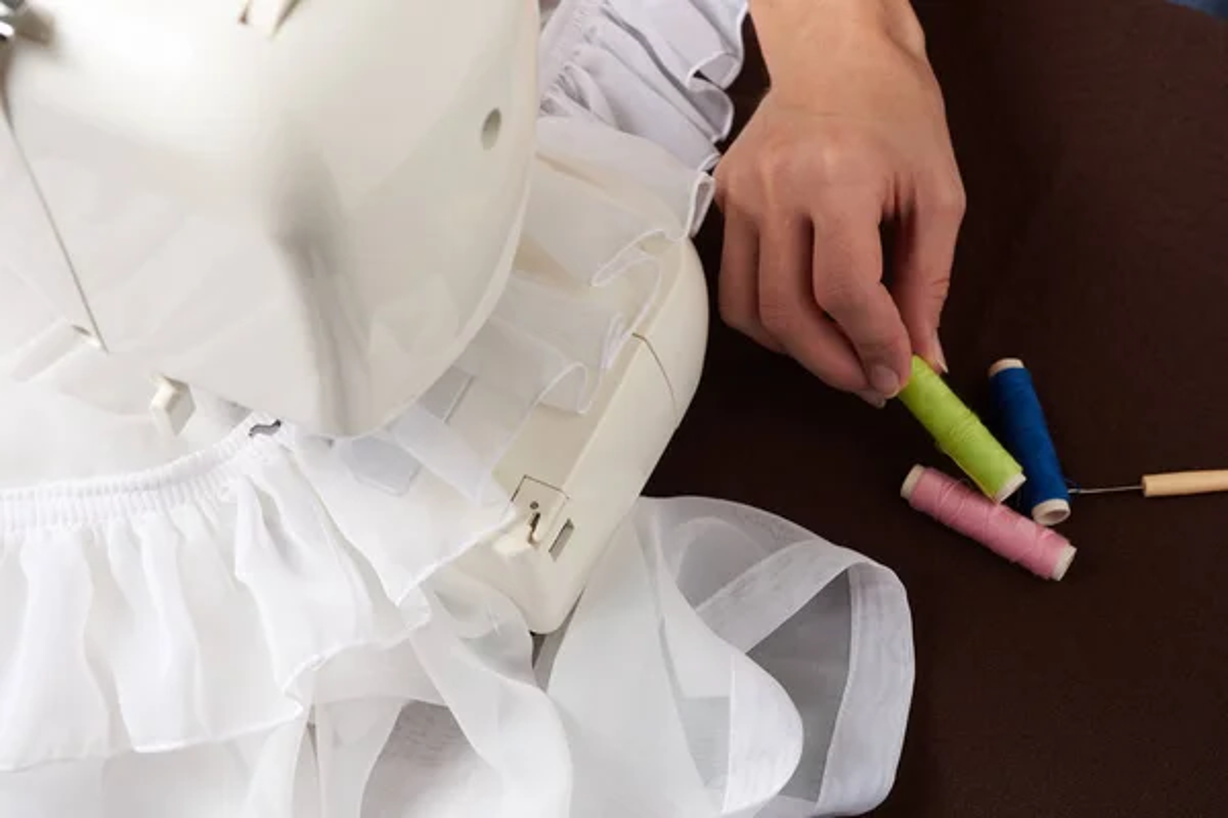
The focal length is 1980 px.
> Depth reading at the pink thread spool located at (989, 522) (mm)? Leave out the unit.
620
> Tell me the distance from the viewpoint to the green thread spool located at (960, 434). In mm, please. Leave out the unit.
625
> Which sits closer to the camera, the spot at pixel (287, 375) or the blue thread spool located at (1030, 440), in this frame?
spot at pixel (287, 375)
